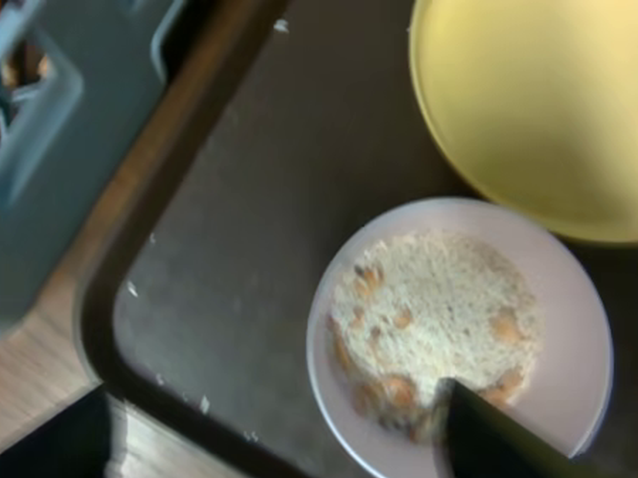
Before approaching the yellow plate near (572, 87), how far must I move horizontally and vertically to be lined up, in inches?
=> right: 6.2 in and up: 2.0 in
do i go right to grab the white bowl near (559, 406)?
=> yes
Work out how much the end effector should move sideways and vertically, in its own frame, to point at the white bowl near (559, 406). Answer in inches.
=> right: 4.9 in and down: 2.8 in
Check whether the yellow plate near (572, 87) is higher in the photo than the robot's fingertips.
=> yes
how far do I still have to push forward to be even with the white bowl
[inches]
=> 3.2 in
